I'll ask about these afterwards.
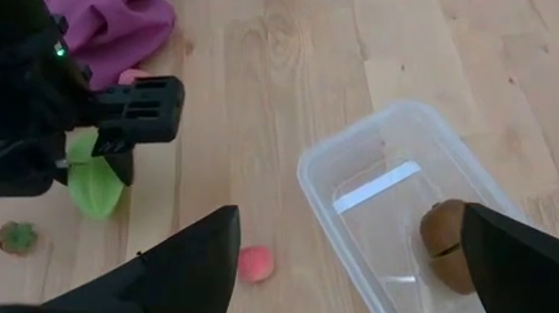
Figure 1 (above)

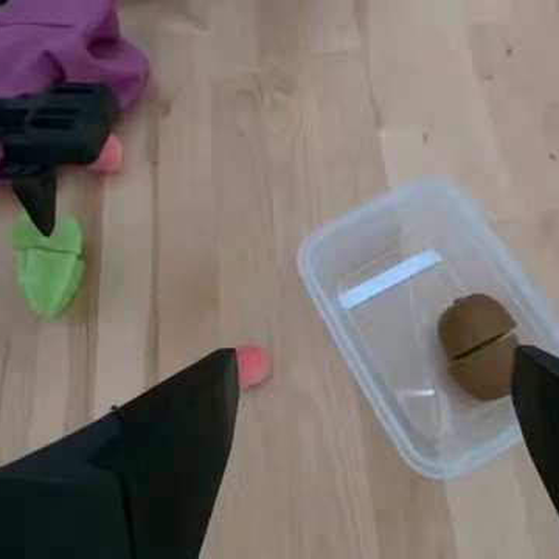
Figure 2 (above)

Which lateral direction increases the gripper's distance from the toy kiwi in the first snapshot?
Left
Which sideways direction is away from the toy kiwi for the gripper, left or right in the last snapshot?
Left
